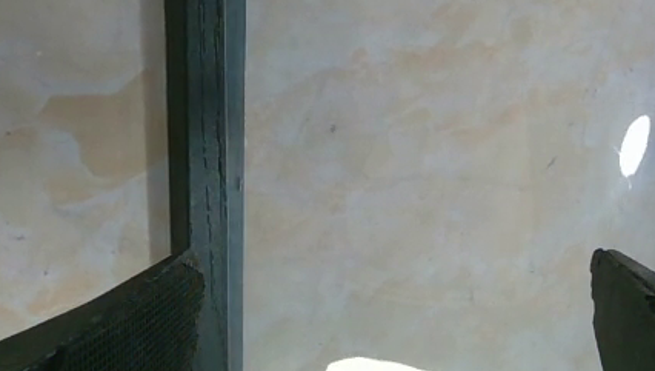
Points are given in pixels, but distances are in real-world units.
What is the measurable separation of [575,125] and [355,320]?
0.447 ft

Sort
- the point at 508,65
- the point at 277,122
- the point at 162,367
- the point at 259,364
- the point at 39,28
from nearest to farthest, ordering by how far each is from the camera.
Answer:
1. the point at 162,367
2. the point at 39,28
3. the point at 277,122
4. the point at 259,364
5. the point at 508,65

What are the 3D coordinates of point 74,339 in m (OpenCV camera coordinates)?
(-0.035, 0.022, 0.097)

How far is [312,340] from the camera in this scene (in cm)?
25.1

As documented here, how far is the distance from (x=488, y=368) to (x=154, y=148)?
0.660ft

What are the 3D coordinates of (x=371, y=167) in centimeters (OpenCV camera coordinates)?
(1.6, -0.7, 24.1)

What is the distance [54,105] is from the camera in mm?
180

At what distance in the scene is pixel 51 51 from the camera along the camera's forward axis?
0.576ft

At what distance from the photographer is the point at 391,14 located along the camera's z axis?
8.89 inches

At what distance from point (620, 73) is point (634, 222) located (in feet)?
0.300

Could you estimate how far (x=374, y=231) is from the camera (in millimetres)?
251

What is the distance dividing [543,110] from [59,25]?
19.5cm

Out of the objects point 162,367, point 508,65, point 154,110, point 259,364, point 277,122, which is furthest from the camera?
point 508,65

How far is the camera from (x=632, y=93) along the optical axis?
313mm

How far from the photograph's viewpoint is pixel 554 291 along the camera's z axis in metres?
0.327

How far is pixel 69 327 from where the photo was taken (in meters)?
0.103

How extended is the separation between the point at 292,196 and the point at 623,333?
128mm

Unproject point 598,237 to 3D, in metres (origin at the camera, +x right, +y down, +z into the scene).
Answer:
(0.142, 0.027, 0.335)

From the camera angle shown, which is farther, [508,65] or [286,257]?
[508,65]

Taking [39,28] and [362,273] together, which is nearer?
[39,28]

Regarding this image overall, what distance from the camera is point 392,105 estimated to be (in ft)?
0.781

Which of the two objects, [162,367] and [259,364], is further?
[259,364]
